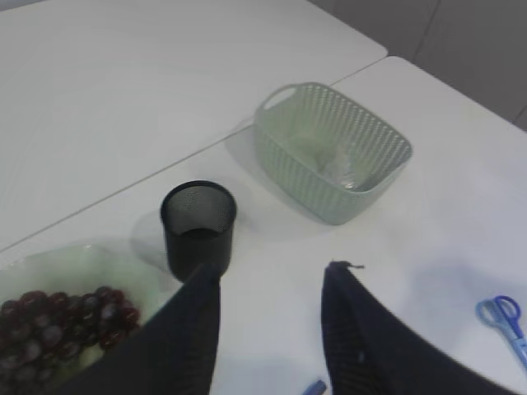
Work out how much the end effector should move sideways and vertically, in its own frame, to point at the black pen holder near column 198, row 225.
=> left 9 cm, then down 17 cm
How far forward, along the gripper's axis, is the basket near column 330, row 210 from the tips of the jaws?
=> around 39 cm
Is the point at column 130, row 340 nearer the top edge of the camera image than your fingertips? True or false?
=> false
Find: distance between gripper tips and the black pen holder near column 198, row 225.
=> around 42 cm
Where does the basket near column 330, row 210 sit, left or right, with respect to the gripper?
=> right
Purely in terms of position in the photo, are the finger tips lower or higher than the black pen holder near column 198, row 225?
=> lower
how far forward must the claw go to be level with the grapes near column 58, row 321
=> around 20 cm
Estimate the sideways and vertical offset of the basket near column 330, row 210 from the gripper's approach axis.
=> right 8 cm, then down 15 cm
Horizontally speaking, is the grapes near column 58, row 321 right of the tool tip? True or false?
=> false
